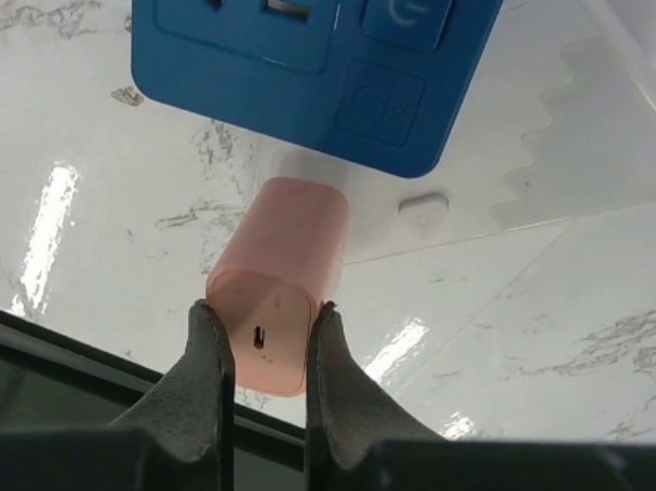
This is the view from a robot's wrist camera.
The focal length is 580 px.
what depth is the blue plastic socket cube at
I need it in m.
0.090 m

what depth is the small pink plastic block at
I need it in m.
0.133 m

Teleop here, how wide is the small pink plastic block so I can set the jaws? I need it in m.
0.027 m

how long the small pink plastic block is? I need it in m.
0.057 m

